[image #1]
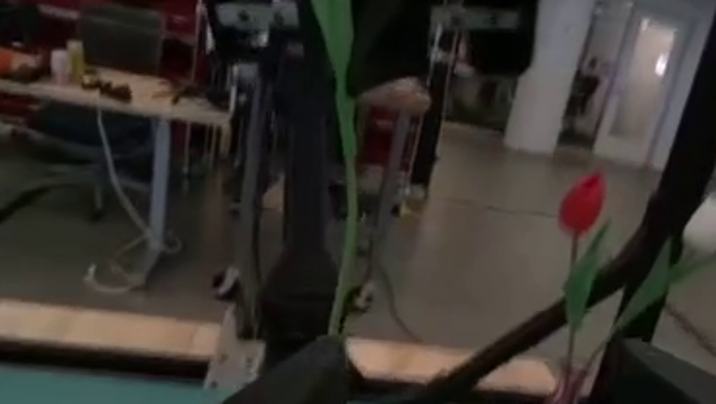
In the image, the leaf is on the right.
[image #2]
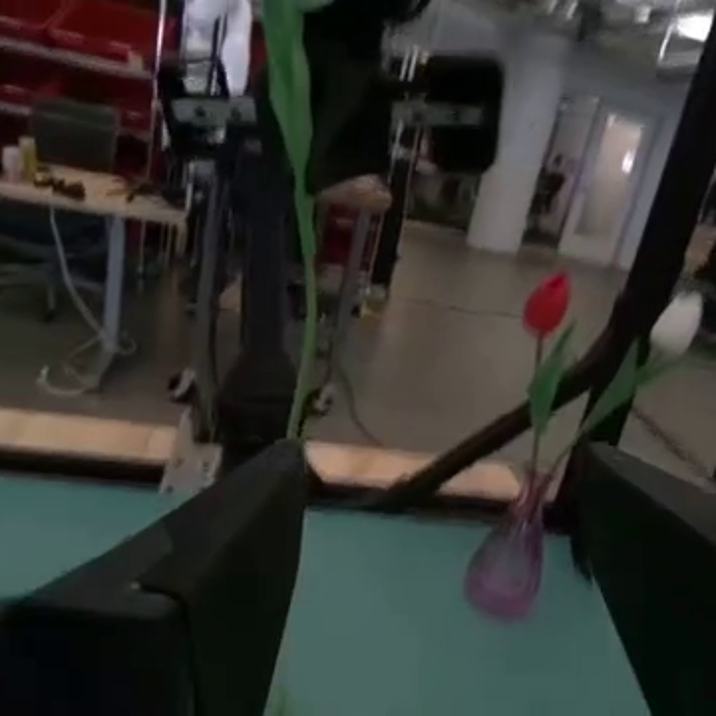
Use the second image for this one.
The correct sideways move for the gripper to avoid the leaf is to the left.
